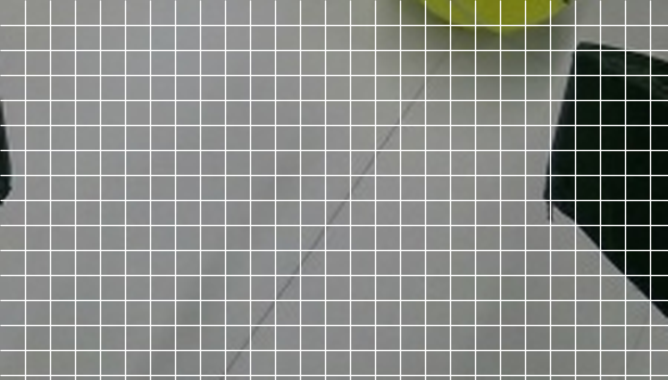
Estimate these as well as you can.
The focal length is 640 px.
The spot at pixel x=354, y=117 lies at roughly 0.215 m from the camera.
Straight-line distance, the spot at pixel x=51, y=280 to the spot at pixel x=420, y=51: 0.144 m.
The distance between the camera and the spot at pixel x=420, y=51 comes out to 0.231 m.
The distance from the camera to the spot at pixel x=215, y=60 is 0.213 m.
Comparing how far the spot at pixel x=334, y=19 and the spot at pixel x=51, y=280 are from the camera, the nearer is the spot at pixel x=51, y=280.
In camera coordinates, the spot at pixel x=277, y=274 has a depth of 0.190 m.
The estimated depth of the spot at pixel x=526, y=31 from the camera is 0.244 m.
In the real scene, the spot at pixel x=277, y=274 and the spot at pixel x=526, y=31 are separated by 0.132 m, point to point.
